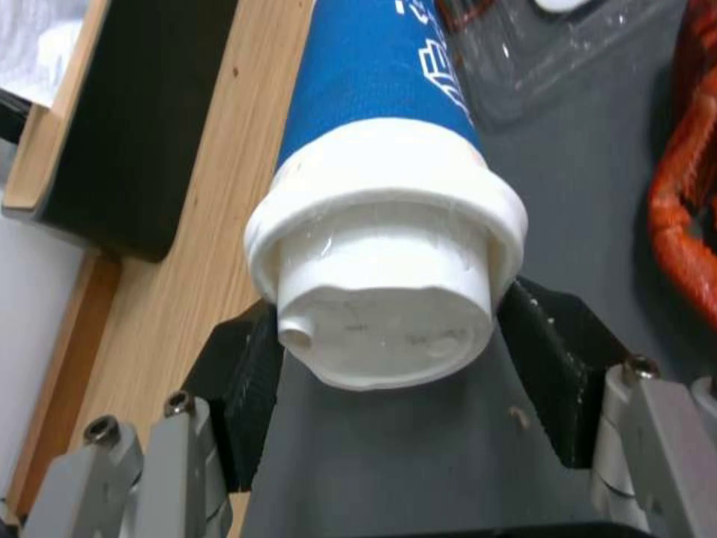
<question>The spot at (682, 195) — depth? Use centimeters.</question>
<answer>12.3 cm</answer>
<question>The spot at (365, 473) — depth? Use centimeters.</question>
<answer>16.9 cm</answer>
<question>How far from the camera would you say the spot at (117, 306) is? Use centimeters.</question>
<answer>30.4 cm</answer>
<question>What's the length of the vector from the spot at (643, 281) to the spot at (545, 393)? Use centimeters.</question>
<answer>5.9 cm</answer>
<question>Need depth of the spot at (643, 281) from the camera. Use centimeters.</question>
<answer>13.0 cm</answer>
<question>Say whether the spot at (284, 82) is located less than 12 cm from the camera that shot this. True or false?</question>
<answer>False</answer>
